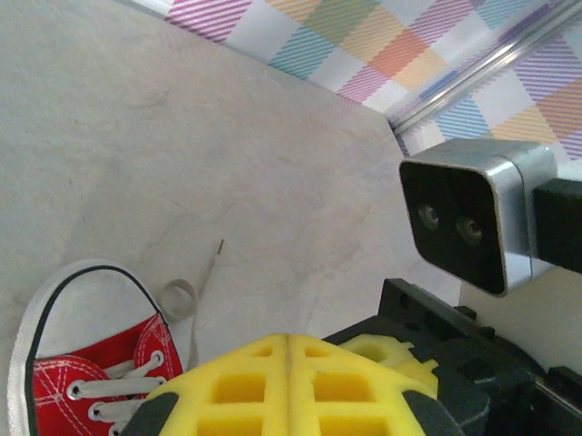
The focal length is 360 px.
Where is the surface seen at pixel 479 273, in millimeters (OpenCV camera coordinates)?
(58, 16, 107)

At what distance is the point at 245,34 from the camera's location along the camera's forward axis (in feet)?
1.664

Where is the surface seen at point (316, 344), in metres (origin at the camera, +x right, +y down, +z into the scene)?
(0.007, 0.029, 0.083)

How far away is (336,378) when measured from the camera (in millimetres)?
71

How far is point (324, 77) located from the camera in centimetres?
64.3

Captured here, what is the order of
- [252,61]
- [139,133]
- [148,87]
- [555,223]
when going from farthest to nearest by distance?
[252,61], [148,87], [139,133], [555,223]

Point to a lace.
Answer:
[207,273]

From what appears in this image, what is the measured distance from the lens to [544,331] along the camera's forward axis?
0.362 feet

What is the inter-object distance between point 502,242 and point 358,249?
1.364 ft

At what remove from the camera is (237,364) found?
0.241 feet

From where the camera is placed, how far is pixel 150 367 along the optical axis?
0.698 feet

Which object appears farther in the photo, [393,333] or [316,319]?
[316,319]

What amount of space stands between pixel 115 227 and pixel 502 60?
0.796 meters

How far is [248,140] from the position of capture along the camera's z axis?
44.7 centimetres

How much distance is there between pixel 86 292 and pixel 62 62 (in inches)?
9.01

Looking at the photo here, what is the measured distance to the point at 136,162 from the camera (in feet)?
1.058

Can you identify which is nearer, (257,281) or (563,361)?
(563,361)

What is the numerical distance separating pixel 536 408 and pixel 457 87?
2.660 ft
